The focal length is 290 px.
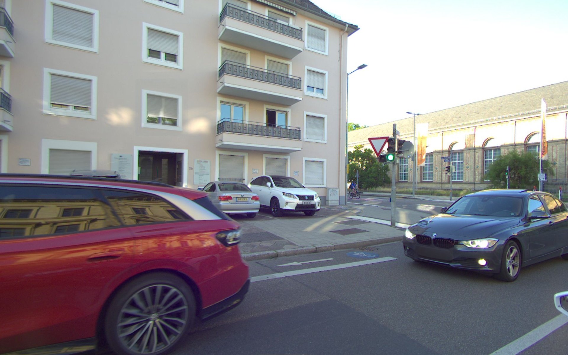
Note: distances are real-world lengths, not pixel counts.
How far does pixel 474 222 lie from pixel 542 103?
4261 centimetres

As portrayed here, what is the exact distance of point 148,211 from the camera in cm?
265

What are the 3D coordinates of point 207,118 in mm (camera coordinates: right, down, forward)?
(-3926, -2949, 14618)

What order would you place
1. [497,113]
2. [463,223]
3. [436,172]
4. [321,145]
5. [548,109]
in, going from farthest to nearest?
[436,172]
[497,113]
[548,109]
[321,145]
[463,223]

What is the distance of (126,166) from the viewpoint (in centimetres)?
1282

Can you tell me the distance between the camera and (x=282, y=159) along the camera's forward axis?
665 inches

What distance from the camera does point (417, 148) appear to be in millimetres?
43603

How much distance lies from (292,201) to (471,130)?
41.0 meters

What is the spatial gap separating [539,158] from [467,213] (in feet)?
115

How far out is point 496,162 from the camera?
34392 mm

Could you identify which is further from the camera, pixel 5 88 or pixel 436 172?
pixel 436 172

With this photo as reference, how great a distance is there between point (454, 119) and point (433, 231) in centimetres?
4753

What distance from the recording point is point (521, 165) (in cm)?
3273

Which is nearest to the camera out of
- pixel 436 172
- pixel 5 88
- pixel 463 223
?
pixel 463 223

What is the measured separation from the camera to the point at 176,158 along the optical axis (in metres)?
15.4

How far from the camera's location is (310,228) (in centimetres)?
905

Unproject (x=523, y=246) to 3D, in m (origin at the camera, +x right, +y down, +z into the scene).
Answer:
(4.16, 1.13, 5.11)

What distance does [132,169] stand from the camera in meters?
12.9

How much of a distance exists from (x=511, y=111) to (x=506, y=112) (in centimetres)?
67

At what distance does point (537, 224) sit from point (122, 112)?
14323 millimetres

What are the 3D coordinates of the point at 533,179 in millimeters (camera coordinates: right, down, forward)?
(26954, -29, 31708)

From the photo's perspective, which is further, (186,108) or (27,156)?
(186,108)

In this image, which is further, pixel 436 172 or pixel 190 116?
pixel 436 172
